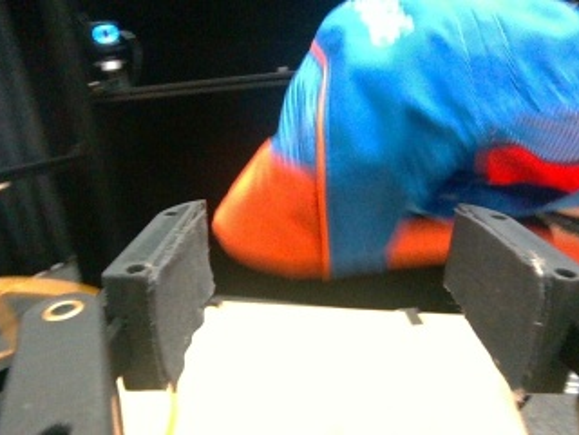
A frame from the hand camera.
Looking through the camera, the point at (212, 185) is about 1.46 m away.
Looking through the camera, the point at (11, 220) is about 2.14 m away.
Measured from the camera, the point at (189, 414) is 0.43 m away.
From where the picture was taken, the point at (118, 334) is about 0.07 m away.
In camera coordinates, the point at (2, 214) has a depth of 2.10 m.
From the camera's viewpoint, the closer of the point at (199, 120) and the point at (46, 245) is the point at (199, 120).
